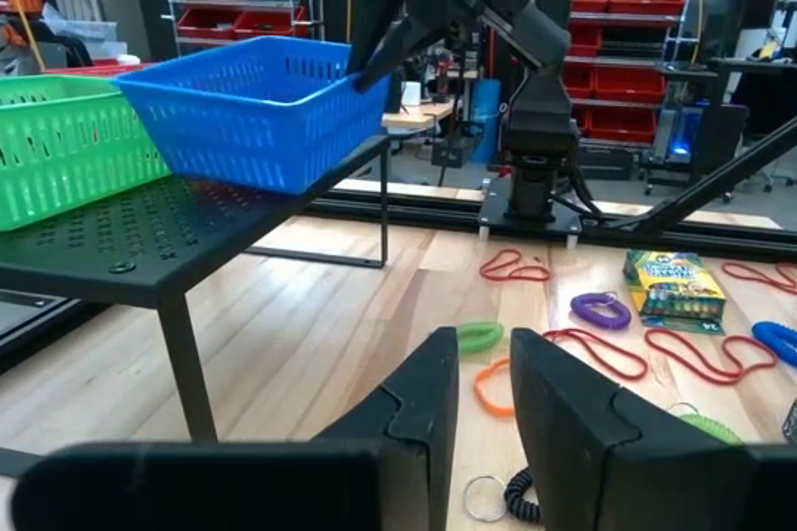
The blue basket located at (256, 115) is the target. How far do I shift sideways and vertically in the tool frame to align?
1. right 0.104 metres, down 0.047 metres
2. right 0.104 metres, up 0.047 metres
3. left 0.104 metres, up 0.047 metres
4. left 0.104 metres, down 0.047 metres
3
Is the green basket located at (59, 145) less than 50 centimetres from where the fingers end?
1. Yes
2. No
1
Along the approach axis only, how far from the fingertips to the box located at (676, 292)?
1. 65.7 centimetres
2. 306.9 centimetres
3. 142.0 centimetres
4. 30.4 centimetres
4
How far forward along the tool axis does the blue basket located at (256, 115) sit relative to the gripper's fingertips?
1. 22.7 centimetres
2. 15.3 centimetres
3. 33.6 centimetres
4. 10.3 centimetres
2
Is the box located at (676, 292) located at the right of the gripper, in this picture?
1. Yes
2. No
1
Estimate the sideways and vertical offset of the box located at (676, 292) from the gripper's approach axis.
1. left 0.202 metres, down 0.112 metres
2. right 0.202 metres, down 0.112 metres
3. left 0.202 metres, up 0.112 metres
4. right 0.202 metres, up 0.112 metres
2
